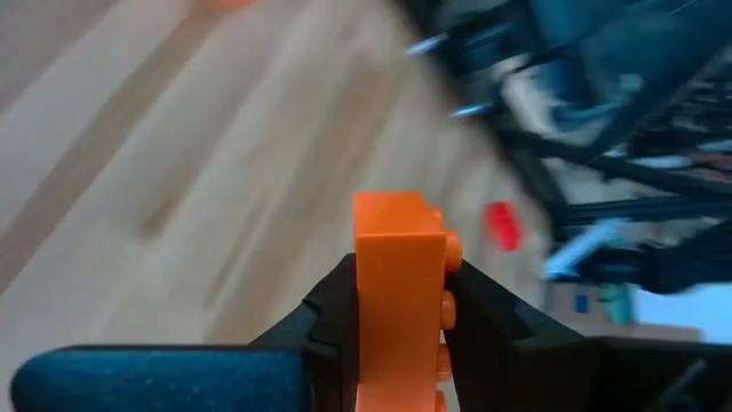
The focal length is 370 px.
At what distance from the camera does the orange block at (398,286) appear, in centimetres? ~8.2 cm
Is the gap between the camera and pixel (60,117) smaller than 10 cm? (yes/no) no
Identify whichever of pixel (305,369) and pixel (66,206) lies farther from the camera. pixel (66,206)
